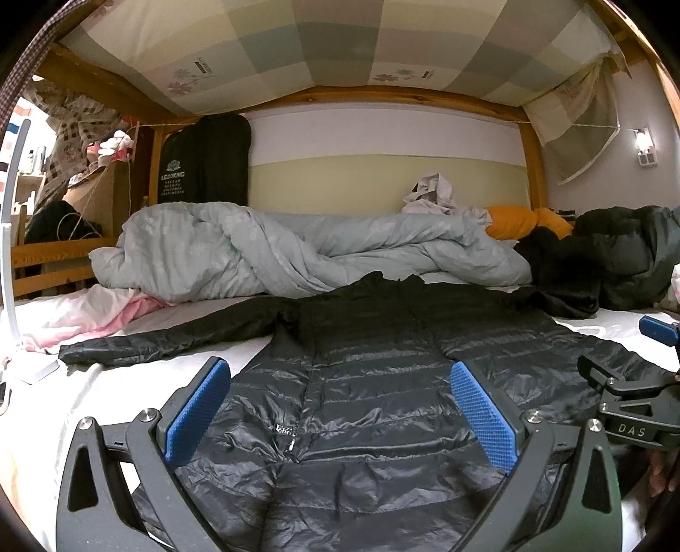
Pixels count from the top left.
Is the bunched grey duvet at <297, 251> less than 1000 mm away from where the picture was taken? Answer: Yes.
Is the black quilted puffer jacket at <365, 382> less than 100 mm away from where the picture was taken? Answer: No.
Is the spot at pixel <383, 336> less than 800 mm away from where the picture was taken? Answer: Yes.
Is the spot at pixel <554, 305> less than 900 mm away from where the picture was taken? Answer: Yes.
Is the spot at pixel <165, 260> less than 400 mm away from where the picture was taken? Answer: No.
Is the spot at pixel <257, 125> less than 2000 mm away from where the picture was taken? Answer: Yes.
